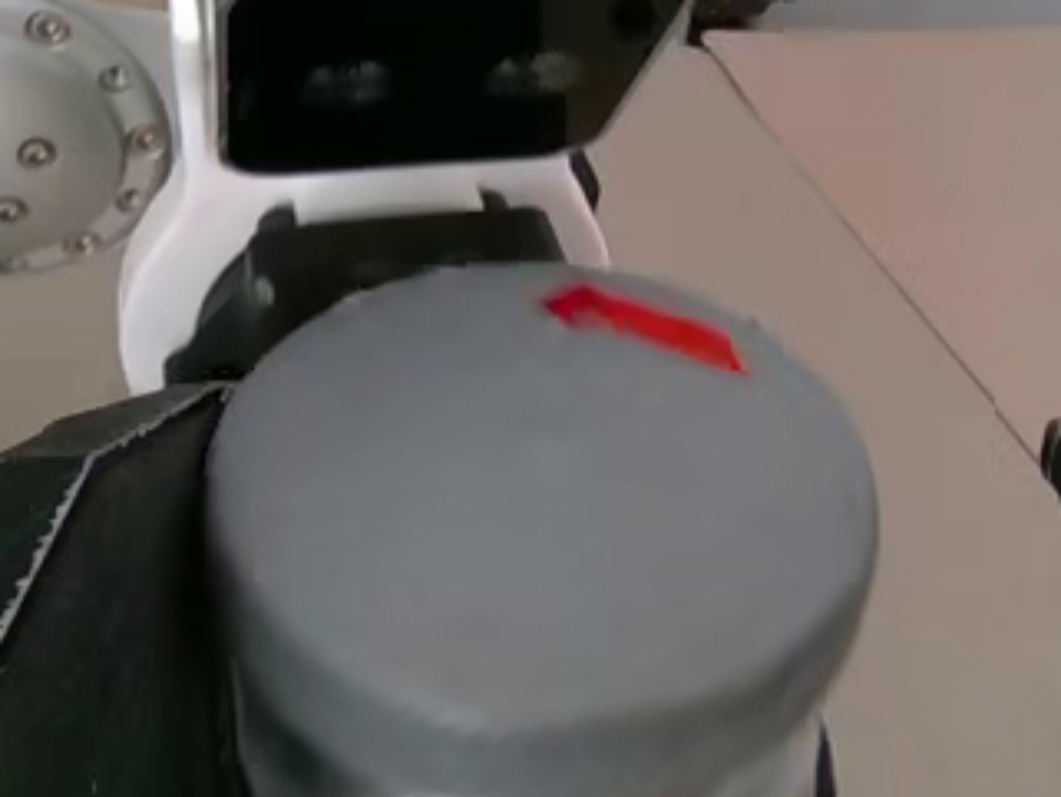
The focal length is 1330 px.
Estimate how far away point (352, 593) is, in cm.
7.9
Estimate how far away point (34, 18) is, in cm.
20.2
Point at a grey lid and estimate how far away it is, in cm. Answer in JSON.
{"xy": [547, 563], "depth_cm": 8.1}
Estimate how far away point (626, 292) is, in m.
0.110
